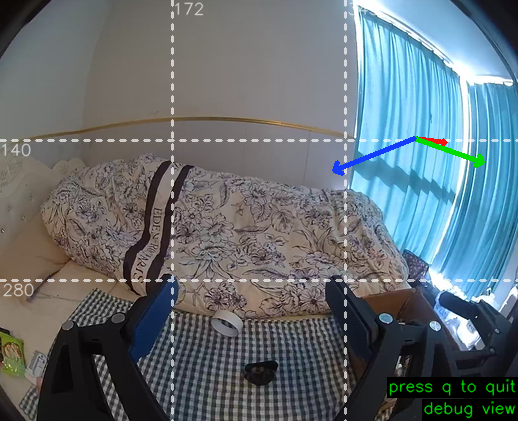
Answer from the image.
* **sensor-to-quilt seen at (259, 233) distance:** 72.8 centimeters
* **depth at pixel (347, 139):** 117.3 centimeters
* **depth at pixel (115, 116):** 104.6 centimeters
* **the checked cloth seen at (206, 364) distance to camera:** 35.3 centimeters
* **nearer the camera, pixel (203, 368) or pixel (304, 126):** Pixel (203, 368)
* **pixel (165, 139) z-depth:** 111.8 centimeters
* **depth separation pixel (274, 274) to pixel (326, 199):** 27.1 centimeters
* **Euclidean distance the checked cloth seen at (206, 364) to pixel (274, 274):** 32.2 centimeters
